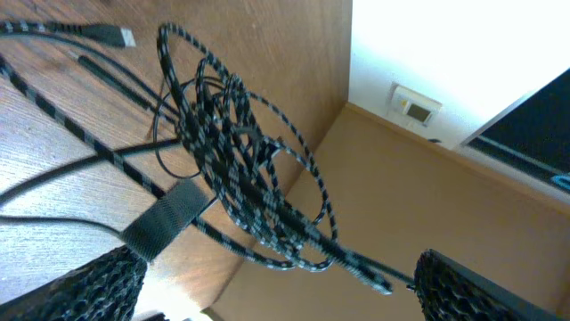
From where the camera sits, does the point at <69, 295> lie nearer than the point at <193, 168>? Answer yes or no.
yes

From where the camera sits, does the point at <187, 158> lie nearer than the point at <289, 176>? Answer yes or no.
yes

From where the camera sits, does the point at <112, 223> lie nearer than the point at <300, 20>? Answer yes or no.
yes

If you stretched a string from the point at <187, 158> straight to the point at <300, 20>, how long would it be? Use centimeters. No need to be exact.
27

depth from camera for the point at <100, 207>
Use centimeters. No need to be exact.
30

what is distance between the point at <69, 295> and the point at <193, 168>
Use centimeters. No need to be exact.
35

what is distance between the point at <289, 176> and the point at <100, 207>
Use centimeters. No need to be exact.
61

